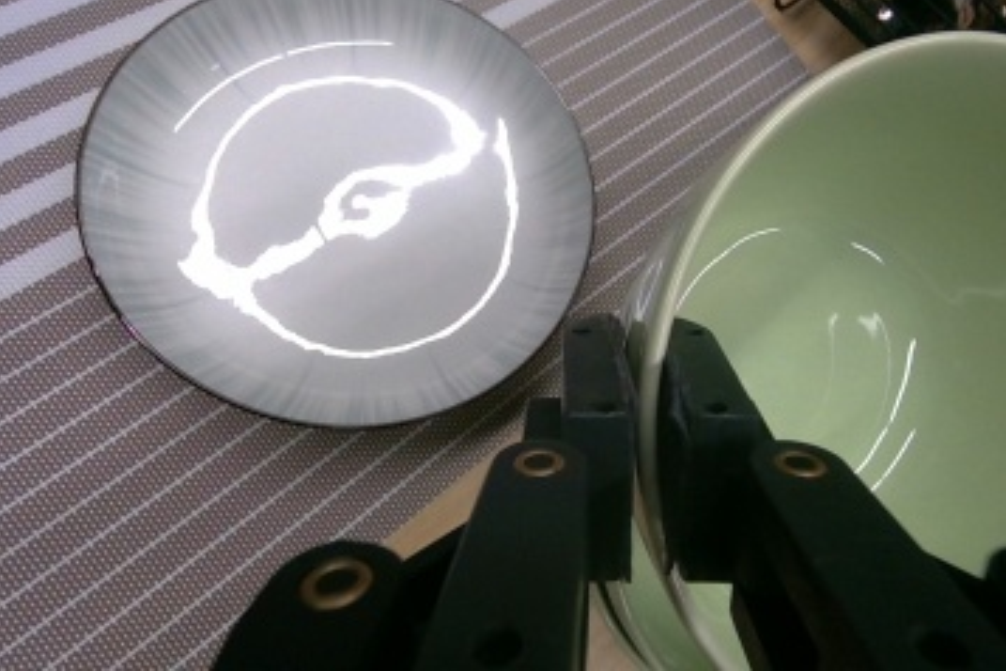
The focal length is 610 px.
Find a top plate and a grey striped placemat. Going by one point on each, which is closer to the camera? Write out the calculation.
Top plate: pixel (336, 184), depth ≈ 24.9 cm
Grey striped placemat: pixel (156, 494), depth ≈ 21.4 cm
Compare the depths: 21.4 < 24.9
Answer: grey striped placemat
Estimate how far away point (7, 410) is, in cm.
20.8
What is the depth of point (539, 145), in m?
0.258
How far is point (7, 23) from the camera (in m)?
0.235
